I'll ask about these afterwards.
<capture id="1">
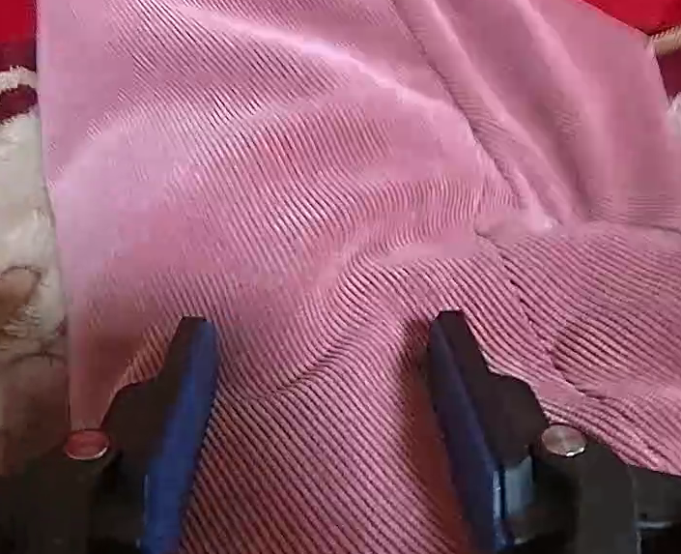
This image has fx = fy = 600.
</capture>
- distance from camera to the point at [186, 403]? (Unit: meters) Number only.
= 0.095
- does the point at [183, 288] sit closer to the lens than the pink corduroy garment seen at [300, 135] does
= Yes.
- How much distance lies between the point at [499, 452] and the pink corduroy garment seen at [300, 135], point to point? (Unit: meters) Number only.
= 0.105
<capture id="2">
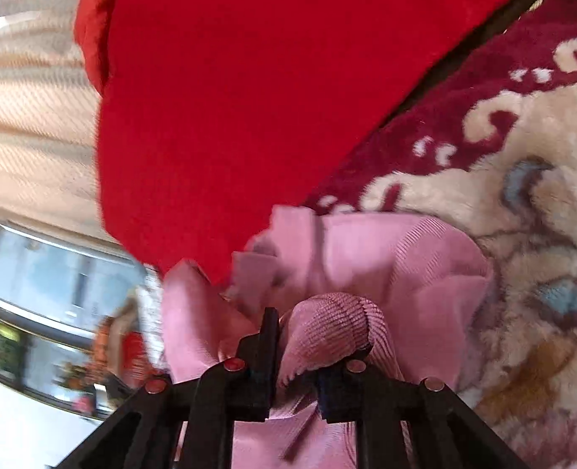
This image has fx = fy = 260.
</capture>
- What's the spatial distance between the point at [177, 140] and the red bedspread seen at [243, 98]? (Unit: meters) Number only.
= 0.172
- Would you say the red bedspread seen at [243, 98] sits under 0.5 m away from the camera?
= Yes.
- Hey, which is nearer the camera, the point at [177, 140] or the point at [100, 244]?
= point at [177, 140]
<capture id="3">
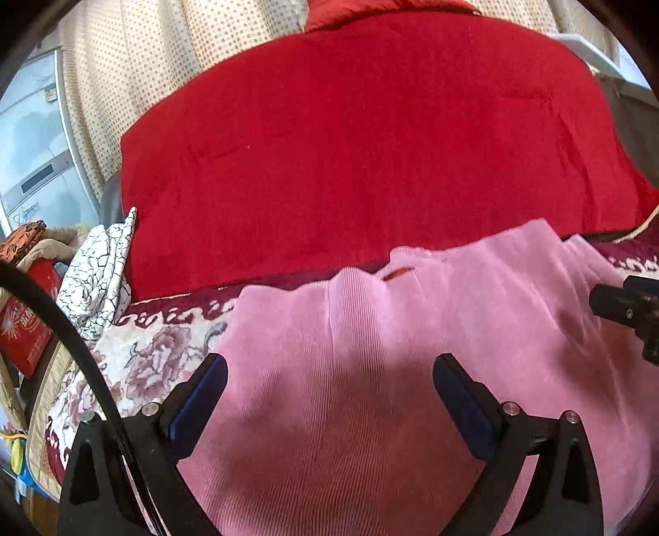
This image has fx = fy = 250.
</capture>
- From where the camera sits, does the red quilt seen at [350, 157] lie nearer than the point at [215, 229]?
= Yes.
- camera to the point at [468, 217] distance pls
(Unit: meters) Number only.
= 0.317
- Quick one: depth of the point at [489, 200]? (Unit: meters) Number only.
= 0.304
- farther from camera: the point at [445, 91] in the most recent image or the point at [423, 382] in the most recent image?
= point at [445, 91] in the most recent image
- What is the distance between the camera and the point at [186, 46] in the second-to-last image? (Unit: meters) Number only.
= 0.278
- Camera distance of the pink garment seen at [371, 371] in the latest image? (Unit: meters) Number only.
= 0.169
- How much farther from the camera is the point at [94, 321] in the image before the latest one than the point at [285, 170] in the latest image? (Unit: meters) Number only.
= 0.660
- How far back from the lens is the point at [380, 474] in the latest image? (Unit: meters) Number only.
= 0.108
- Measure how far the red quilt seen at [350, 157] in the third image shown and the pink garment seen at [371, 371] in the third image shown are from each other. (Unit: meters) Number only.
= 0.318
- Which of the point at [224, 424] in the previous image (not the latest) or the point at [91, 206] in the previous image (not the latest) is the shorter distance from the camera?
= point at [224, 424] in the previous image (not the latest)
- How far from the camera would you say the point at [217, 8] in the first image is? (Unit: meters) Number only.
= 0.173
